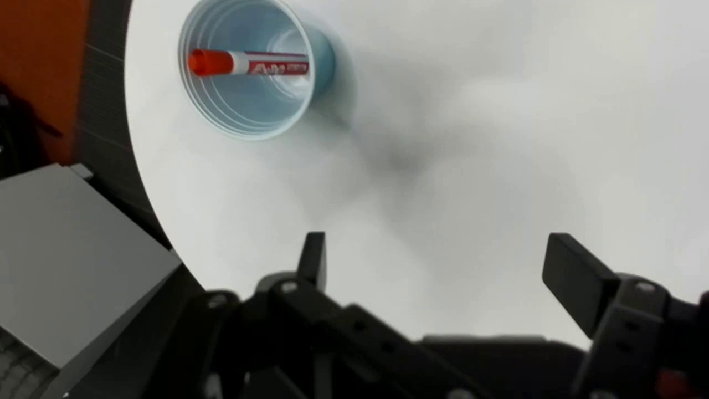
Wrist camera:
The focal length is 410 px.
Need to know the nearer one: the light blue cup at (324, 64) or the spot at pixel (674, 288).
the light blue cup at (324, 64)
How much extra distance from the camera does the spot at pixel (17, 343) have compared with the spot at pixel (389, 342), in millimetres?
895 millimeters
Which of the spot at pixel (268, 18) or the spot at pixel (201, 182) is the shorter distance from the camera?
the spot at pixel (268, 18)
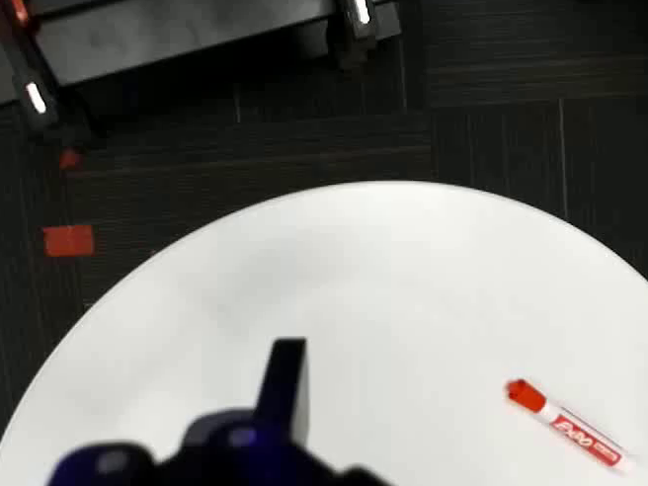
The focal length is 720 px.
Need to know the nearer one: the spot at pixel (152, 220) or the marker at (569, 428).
the marker at (569, 428)
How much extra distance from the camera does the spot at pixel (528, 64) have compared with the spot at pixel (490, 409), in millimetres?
704 millimeters
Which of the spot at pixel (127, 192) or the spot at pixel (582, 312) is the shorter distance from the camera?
the spot at pixel (582, 312)
